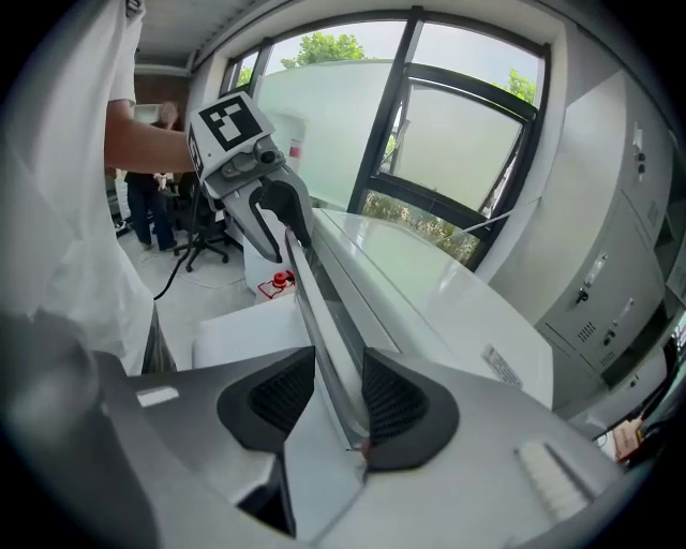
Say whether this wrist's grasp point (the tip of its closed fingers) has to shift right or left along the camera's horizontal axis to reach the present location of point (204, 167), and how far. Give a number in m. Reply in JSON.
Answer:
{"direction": "left", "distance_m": 0.125}

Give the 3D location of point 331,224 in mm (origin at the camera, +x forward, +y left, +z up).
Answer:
(209, 12, 60)

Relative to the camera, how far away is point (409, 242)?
0.237 m

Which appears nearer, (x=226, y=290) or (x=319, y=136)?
(x=319, y=136)

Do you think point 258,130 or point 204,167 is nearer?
point 204,167

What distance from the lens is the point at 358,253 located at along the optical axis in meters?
0.157

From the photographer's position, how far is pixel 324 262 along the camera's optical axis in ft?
0.593

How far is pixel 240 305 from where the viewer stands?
1157mm

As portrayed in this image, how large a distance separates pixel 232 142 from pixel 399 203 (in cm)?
111.1

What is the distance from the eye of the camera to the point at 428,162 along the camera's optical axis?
0.944m

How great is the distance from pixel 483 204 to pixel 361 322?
4.343ft

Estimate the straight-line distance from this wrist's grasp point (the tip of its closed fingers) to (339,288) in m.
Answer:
0.059

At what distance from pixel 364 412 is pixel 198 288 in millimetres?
1621

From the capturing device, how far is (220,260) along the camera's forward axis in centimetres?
146.1

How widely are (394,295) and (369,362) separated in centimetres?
5.9

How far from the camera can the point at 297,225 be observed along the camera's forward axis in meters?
0.212

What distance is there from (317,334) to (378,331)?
0.154ft

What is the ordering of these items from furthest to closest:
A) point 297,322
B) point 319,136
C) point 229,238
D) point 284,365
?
point 229,238, point 319,136, point 297,322, point 284,365

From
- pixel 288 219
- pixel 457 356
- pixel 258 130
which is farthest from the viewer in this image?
pixel 288 219

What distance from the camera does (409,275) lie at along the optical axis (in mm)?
150

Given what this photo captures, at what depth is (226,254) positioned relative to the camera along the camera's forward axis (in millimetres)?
1478

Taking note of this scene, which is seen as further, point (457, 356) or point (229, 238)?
point (229, 238)

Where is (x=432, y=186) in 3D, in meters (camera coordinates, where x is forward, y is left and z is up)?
(1.014, -0.667, 0.613)

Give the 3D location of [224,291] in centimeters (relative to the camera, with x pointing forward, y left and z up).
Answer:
(120.6, 98.7, -17.7)

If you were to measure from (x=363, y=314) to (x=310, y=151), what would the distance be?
151.3 centimetres

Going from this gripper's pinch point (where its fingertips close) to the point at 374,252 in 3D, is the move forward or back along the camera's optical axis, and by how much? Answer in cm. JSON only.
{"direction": "forward", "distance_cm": 6.2}

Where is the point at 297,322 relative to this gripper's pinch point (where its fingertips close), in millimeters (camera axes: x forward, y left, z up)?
(286, 102, -78)
